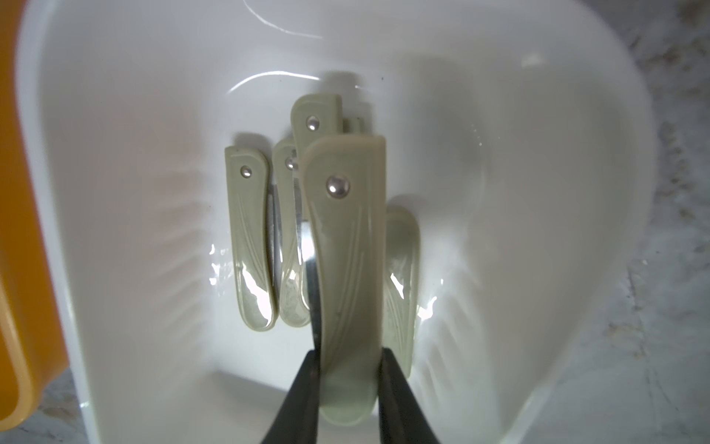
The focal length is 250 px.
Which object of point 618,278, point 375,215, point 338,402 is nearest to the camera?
point 375,215

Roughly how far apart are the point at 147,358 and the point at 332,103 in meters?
0.14

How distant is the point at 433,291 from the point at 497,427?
0.06 metres

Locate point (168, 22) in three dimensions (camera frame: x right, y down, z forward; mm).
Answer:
(-63, -64, 86)

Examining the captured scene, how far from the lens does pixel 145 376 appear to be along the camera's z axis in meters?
0.12

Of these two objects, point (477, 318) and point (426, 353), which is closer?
point (477, 318)

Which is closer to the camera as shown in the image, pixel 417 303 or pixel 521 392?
pixel 521 392

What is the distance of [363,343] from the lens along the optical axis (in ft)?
0.26

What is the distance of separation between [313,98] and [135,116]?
64 millimetres

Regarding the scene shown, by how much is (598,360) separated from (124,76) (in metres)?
0.26

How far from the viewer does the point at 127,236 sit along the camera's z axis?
3.90 inches

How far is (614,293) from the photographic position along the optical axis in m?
0.13

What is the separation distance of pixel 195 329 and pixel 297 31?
0.16 m

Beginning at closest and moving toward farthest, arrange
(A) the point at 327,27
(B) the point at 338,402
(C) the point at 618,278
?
(B) the point at 338,402, (A) the point at 327,27, (C) the point at 618,278

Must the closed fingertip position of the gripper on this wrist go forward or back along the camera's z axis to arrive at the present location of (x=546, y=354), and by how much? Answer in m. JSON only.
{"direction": "back", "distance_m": 0.019}

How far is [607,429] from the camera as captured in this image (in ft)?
0.53

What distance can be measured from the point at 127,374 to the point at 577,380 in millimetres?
245

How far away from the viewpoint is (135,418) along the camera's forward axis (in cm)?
12.2

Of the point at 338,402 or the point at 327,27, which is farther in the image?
the point at 327,27

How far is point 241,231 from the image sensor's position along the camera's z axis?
0.434ft

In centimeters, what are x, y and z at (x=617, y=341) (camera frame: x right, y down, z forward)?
(15.2, 6.4, 14.1)

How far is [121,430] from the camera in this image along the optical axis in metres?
0.12

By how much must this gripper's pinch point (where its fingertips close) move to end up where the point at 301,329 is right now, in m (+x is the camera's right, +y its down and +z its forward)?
(-0.031, 0.014, 0.063)

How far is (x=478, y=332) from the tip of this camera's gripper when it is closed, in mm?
57

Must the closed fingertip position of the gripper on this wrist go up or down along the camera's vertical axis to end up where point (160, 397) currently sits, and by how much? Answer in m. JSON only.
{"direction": "down", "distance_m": 0.040}

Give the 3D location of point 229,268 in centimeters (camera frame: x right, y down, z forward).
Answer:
(-7.3, 2.7, 15.0)

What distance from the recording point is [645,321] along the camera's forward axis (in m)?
0.14
